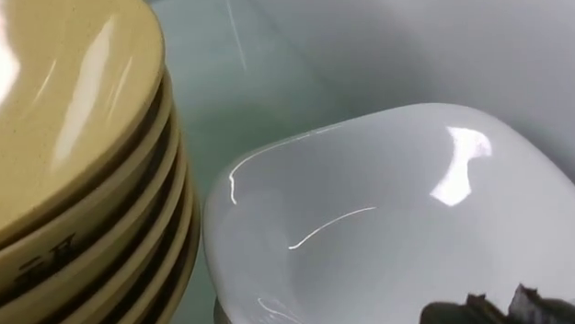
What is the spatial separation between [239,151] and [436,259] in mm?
201

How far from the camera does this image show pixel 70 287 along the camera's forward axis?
249 millimetres

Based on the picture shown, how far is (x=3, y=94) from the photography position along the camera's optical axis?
14.96 inches

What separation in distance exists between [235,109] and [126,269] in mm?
280

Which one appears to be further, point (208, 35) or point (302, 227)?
point (208, 35)

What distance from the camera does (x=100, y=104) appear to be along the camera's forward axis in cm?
34.1

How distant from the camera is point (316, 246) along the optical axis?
1.068 feet

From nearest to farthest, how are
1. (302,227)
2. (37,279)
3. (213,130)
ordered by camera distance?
(37,279) < (302,227) < (213,130)

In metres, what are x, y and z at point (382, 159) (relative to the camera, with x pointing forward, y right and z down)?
(0.350, 0.038, -0.001)

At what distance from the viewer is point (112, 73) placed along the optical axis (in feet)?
1.104

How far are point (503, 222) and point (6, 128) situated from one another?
0.724ft

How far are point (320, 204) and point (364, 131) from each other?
0.129 feet

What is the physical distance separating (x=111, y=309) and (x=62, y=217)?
52 millimetres

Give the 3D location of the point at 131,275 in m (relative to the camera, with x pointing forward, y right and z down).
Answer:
(0.268, -0.051, 0.037)

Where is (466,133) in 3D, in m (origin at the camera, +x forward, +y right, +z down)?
(0.345, 0.071, -0.012)

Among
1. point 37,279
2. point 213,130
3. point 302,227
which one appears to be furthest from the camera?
point 213,130

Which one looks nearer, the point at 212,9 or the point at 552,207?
the point at 552,207

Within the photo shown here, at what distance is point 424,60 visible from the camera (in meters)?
0.423

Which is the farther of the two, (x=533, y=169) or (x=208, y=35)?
(x=208, y=35)

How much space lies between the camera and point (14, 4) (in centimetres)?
37.3

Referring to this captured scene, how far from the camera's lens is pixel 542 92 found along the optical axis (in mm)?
347

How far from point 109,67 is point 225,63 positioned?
0.793 ft

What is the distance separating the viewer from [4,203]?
362mm
